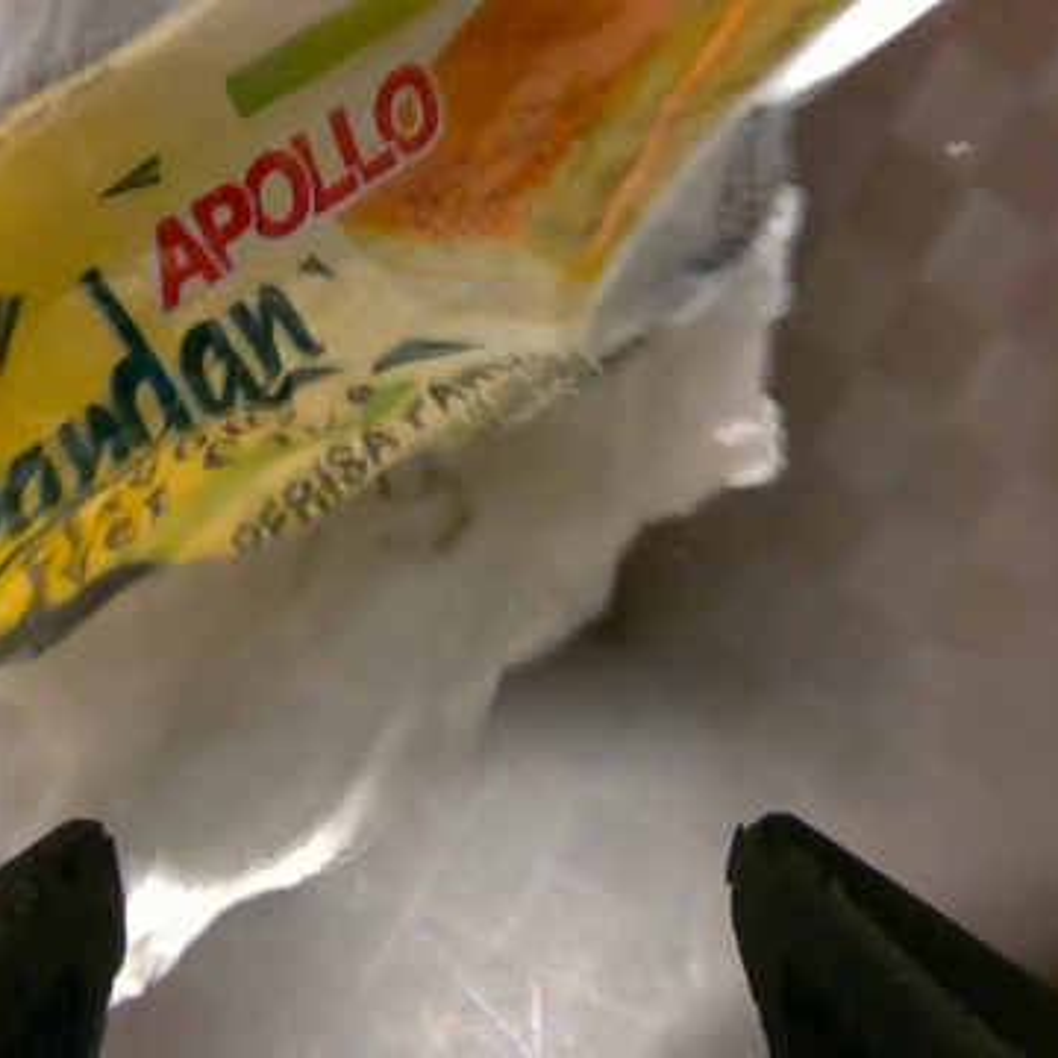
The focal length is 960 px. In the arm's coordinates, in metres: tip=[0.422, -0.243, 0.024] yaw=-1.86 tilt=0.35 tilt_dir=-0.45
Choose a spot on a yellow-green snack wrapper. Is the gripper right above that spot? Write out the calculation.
Yellow-green snack wrapper: at (242, 277)
Where the gripper would land: (399, 771)
Offset right in the image ≈ -0.016 m
Offset up in the image ≈ 0.058 m
Image right, in the arm's axes = (cos(yaw), sin(yaw)) = (cos(-1.86), sin(-1.86)) = (-0.285, -0.958)
Image up, in the arm's axes = (-sin(yaw), cos(yaw)) = (0.958, -0.285)
Move = offset right · image right + offset up · image up = -0.016 · (-0.285, -0.958) + 0.058 · (0.958, -0.285) = (0.060, -0.001) m
Target = tip + move = (0.422, -0.243) + (0.060, -0.001) = (0.482, -0.244) m
Distance to move = √(0.060² + (-0.001)²) = 0.060 m
Lined up (within 0.02 m)? 0.060 ≥ 0.02, so no
